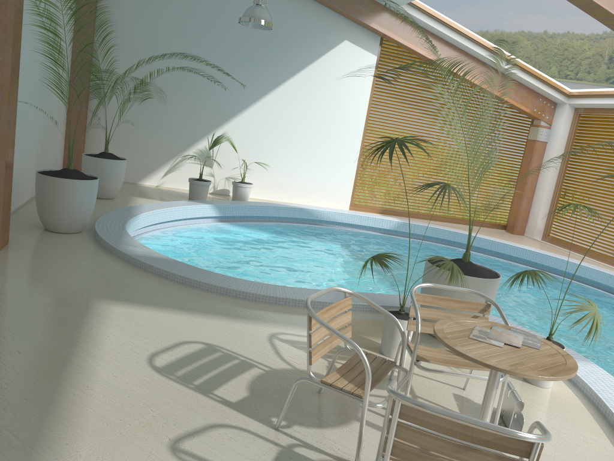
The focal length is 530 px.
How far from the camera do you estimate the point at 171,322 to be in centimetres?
408

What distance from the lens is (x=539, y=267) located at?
33.0 ft

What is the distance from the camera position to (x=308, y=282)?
6.66 meters

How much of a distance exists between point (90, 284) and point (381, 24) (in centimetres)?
816

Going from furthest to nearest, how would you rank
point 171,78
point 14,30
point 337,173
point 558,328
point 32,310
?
point 337,173 > point 171,78 > point 558,328 > point 14,30 > point 32,310

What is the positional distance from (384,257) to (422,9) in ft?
24.6

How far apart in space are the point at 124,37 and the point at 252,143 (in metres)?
3.01

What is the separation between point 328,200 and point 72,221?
6.27m

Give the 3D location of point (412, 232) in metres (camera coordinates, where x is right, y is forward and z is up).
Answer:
(2.17, 10.91, -0.04)

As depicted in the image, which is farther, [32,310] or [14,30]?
[14,30]

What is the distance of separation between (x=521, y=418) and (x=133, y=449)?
2.30m

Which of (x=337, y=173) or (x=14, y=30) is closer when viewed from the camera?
(x=14, y=30)

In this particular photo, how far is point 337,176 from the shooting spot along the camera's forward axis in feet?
37.1

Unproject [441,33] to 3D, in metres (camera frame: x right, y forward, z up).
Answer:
(2.67, 10.61, 3.93)

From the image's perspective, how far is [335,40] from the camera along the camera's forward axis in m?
10.7

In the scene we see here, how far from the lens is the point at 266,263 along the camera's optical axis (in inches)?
284

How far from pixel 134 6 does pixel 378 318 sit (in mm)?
7715

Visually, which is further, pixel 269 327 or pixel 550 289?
pixel 550 289

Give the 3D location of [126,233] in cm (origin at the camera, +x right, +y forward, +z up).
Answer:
(-210, 618, -3)

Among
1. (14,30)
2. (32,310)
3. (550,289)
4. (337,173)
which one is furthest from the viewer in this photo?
(337,173)

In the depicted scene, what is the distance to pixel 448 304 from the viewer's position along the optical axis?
3.56 m

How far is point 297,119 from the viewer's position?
10.8 metres

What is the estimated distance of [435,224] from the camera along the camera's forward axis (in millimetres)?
11780
